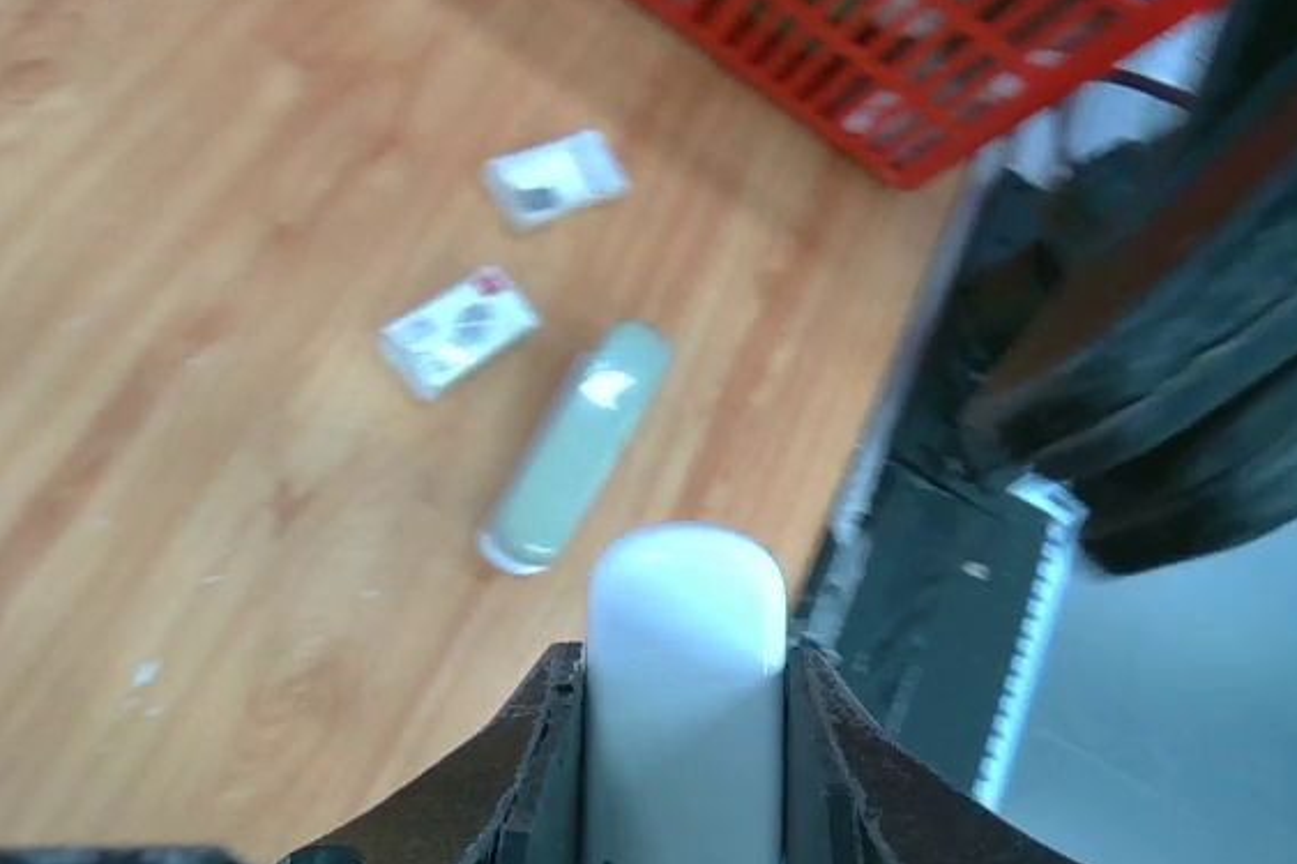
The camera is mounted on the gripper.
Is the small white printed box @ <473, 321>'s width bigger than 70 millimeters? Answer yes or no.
no
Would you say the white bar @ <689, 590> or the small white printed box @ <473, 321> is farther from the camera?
the small white printed box
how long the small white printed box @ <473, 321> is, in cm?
5.7 centimeters
